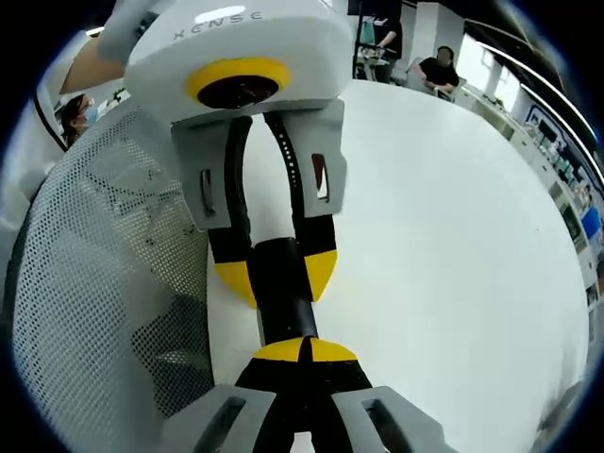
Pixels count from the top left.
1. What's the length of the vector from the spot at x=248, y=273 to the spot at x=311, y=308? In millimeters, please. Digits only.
53
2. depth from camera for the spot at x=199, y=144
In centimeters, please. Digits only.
8.2
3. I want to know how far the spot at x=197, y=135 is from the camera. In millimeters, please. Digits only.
78
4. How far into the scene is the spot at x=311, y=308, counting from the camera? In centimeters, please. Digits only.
14.1
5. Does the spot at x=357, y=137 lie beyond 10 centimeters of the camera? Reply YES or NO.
YES
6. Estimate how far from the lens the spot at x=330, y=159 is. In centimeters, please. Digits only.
9.2
